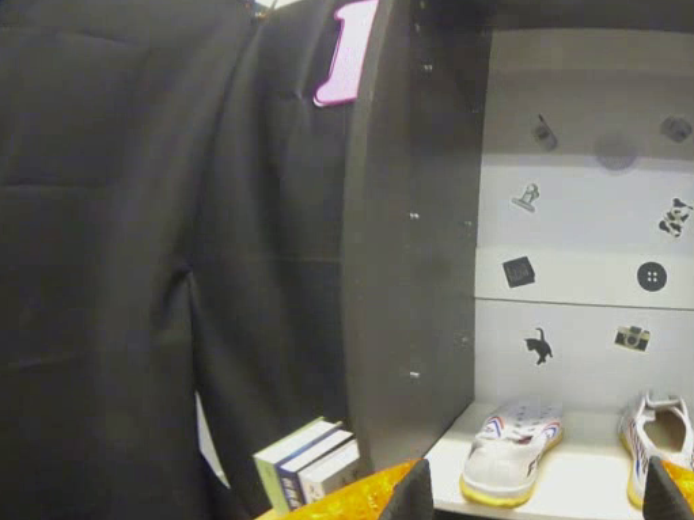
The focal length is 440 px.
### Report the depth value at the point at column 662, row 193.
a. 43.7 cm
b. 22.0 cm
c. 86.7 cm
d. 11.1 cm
a. 43.7 cm

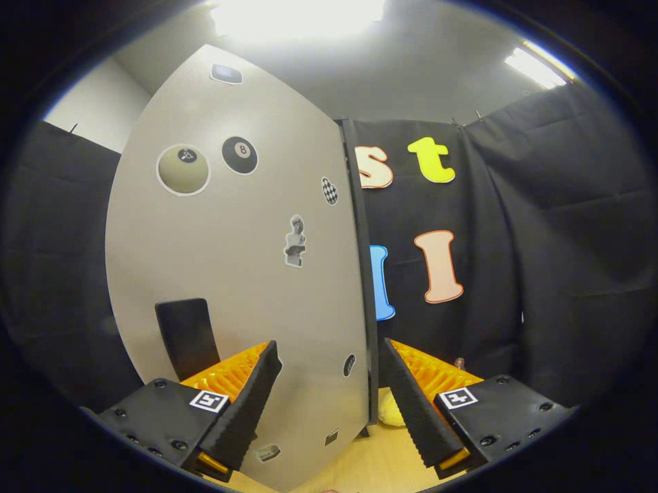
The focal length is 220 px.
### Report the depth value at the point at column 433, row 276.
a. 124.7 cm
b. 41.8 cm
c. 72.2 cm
c. 72.2 cm

